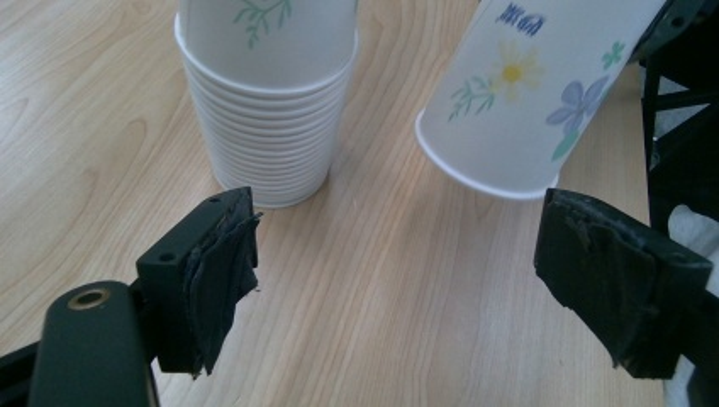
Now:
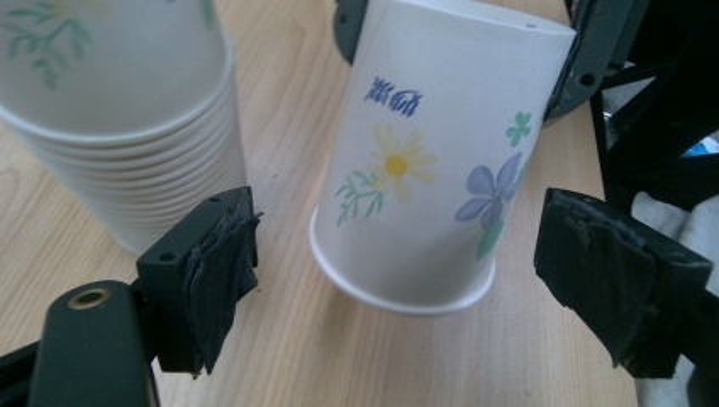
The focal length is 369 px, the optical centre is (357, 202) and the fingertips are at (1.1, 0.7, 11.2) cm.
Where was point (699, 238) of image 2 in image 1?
out of view
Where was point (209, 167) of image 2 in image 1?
[320, 129]
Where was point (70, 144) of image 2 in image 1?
[226, 88]
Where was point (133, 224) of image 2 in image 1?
[246, 167]
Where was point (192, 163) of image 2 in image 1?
[310, 124]
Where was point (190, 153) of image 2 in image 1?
[311, 115]
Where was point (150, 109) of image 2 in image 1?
[301, 73]
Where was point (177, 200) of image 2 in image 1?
[287, 153]
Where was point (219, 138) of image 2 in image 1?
[332, 108]
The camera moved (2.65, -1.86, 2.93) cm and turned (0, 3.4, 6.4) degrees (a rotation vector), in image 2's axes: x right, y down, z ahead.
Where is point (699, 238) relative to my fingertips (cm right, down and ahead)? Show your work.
Match in image 1: out of view, so can't triangulate
Estimated depth ≈ 24.2 cm
Right of the camera ≈ 22.7 cm
Down from the camera ≈ 2.4 cm
Offset = (right, down, depth) - fingertips = (22.7, 2.4, 24.2) - (1.1, 0.7, 11.2) = (21.6, 1.7, 13.0) cm
Between the fingers? no
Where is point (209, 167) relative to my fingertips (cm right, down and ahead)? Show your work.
Match in image 1: (320, 129)
Lens distortion: small
Corrected for the turn = (320, 129) rotated by (0, -3.4, -6.4) degrees = (290, 134)
Parallax in x = 290 - 209 = 81 px
Pixels from centre = 290 - 357 = -67 px
Depth = (focal length * move right - pixels from centre * move ahead) / parallax = (369 * 2.65 - (-67) * 2.93) / 81 = (977.85 - (-196.31)) / 81 = 1174.16 / 81 = 14.5 cm
Right of the camera = (x - centre x) * depth / focal length = (209 - 357) * 14.5 / 369 = -5.8 cm
Down from the camera = (y - centre y) * depth / focal length = (167 - 202) * 14.5 / 369 = -1.4 cm
Offset = (right, down, depth) - fingertips = (-5.8, -1.4, 14.5) - (1.1, 0.7, 11.2) = (-6.9, -2.1, 3.3) cm
Between the fingers? no
